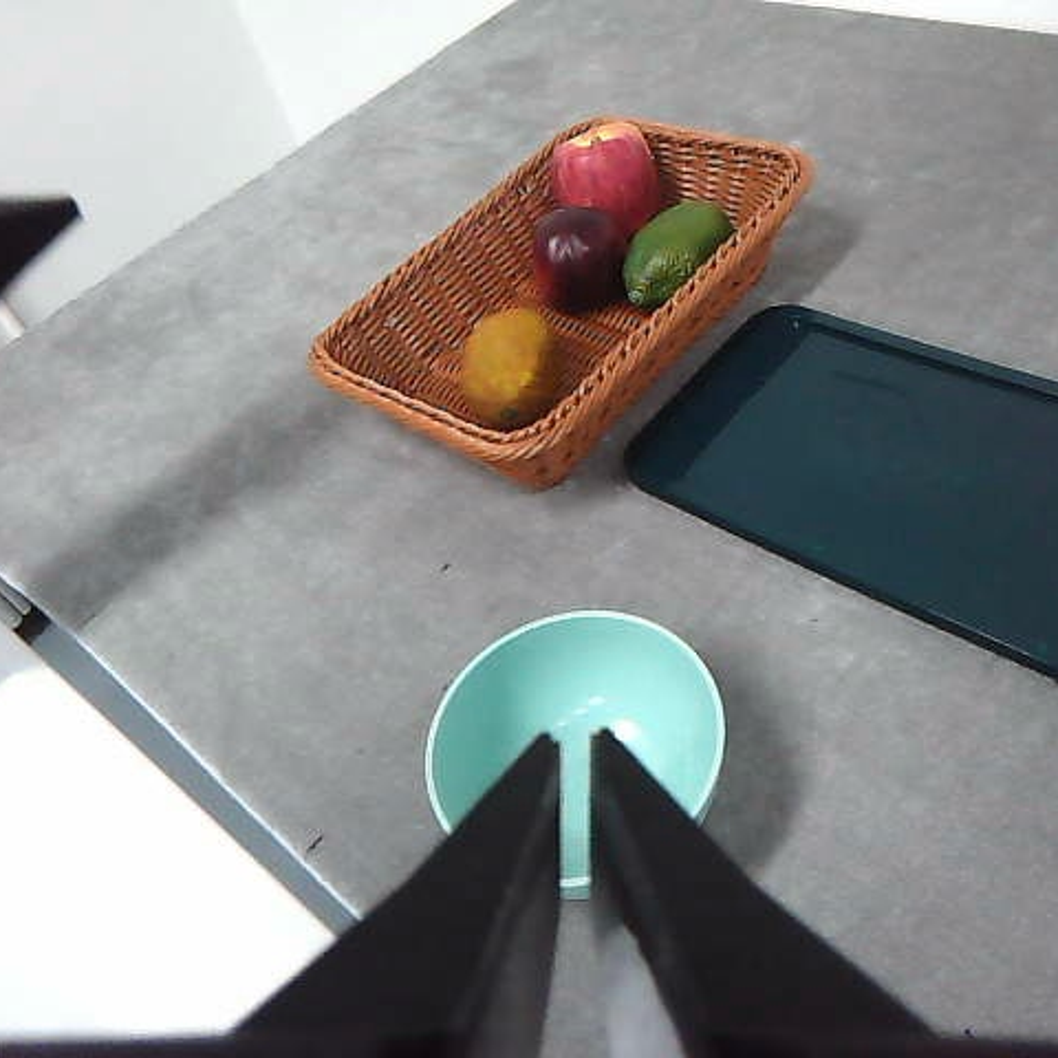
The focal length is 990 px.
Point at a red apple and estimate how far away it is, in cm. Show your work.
Pixel: (600, 170)
Edge pixels: (564, 204), (654, 162)
Size in pixels = sqrt((654 - 564)^2 + (204 - 162)^2) = 99 px
Real size: about 6.3 cm
Depth = focal length * real size / size in pixels = 990 * 6.3 / 99 = 63.0 cm
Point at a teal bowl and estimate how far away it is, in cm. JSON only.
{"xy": [580, 673], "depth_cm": 43.5}
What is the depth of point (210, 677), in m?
0.523
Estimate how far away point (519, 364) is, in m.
0.550
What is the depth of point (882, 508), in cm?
49.4
